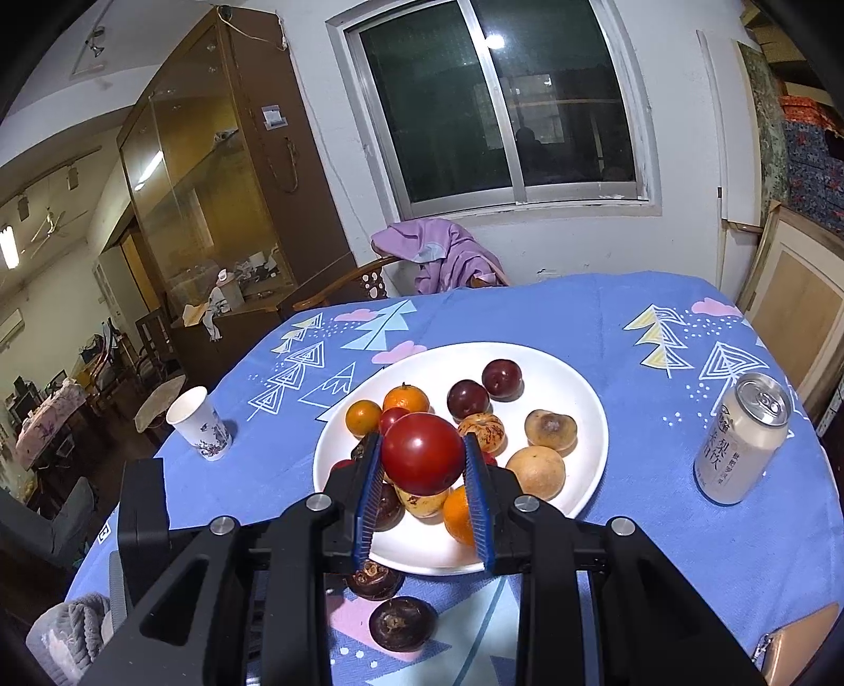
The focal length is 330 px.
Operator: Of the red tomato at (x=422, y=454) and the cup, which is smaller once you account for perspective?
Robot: the red tomato
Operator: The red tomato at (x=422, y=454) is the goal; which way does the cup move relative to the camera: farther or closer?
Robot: closer
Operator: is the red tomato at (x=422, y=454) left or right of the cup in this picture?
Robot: right
